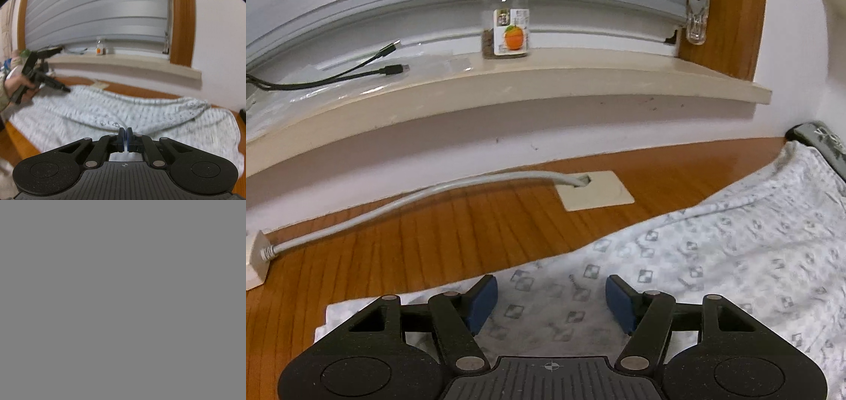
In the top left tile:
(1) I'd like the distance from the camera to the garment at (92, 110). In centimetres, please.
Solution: 26.5 centimetres
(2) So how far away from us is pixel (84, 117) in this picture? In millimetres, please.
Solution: 240 millimetres
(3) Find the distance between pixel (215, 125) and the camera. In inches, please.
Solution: 9.6 inches
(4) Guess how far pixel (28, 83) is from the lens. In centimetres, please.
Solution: 25.9 centimetres
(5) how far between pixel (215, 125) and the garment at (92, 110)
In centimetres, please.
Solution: 33.0 centimetres
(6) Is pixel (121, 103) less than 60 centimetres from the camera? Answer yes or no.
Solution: yes
